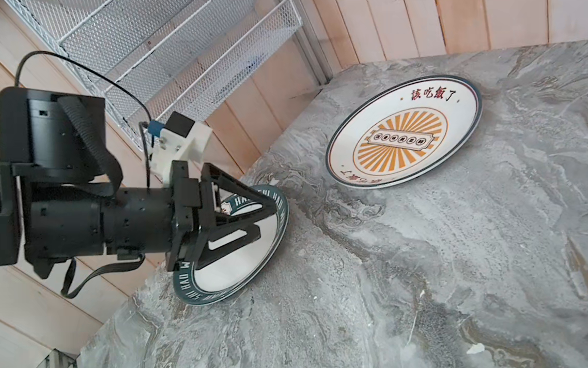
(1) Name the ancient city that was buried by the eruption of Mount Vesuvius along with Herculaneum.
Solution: Pompeii
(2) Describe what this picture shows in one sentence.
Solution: A black robotic arm with a gripper reaches over a grey marbled surface holding two decorated plates, with wood-panelled walls and a white wire rack behind.
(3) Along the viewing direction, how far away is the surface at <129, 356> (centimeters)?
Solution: 45.2
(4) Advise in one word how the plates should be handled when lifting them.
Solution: Carefully
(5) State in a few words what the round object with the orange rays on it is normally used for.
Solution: serving food
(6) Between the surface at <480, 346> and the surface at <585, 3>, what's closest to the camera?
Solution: surface at <480, 346>
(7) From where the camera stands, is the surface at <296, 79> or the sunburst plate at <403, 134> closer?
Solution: sunburst plate at <403, 134>
